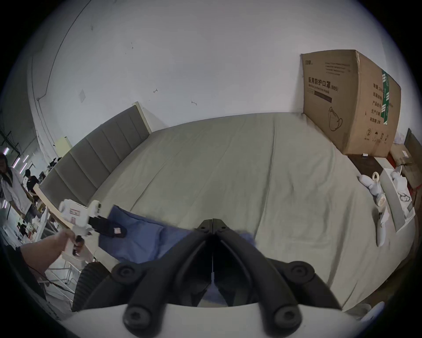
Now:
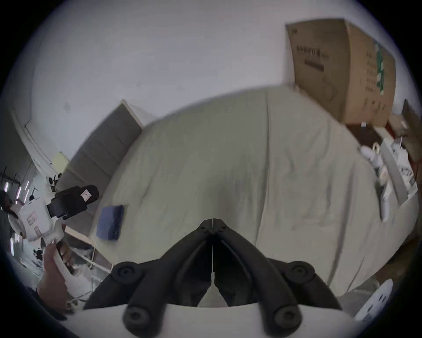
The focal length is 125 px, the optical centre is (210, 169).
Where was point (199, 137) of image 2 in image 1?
[205, 151]
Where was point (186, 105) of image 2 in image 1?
[196, 119]
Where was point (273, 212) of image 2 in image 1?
[269, 230]
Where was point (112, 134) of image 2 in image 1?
[121, 132]
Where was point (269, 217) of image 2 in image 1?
[264, 235]
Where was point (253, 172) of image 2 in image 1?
[253, 190]
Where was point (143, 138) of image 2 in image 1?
[150, 143]
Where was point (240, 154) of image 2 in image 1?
[243, 171]
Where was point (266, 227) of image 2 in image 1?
[259, 244]
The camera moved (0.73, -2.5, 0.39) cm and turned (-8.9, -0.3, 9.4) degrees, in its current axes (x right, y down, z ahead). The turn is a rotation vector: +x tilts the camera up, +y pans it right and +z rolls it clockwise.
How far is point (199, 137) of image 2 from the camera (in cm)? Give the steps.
Same point in image 1: (205, 151)
Lens distortion: small
Without the rotation = (205, 151) rotated by (8.9, 0.3, -9.4) degrees = (201, 132)
Shift in y = 132 - 137 = -5 px, too small to triangulate
Depth ≈ 60.3 cm
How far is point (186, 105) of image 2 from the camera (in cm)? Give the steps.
Same point in image 1: (196, 119)
Lens distortion: too large to triangulate
Depth ≈ 99.1 cm
